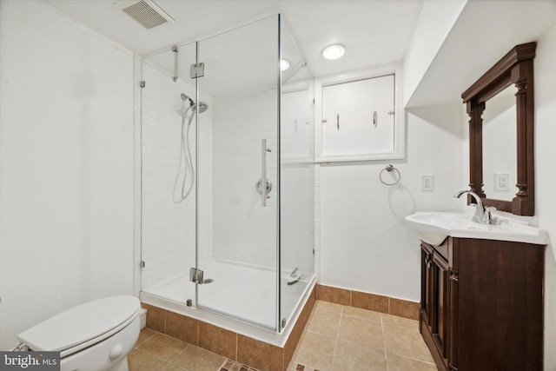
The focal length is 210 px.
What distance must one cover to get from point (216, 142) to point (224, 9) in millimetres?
1133

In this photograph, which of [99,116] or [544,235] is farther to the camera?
[99,116]

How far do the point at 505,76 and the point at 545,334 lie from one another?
1.30m

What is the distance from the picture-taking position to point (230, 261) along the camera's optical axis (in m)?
2.23

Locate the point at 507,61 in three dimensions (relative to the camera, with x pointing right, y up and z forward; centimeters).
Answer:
(119, 64, 109)

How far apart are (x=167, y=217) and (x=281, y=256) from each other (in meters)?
1.23

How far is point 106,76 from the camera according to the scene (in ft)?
5.04

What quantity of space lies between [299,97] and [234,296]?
1.69 metres

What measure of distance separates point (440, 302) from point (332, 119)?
1605 mm

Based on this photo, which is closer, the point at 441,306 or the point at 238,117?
the point at 441,306

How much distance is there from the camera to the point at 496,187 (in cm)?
130

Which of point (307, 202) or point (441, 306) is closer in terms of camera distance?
point (441, 306)

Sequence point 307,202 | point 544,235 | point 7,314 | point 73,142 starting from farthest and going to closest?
point 307,202 > point 73,142 > point 7,314 > point 544,235

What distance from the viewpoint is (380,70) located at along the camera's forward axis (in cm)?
185

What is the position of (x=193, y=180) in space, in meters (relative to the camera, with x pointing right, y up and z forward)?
(-0.87, 0.05, 2.16)

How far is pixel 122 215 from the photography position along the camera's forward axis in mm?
1648

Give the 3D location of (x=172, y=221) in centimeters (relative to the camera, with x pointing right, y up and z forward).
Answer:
(-102, -34, 203)

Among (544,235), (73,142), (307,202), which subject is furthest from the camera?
(307,202)

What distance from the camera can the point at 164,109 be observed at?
1.94m

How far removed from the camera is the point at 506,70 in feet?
3.73

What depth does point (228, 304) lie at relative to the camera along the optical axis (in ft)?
5.10

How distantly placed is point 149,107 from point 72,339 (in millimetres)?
1644

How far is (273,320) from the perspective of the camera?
4.36 ft
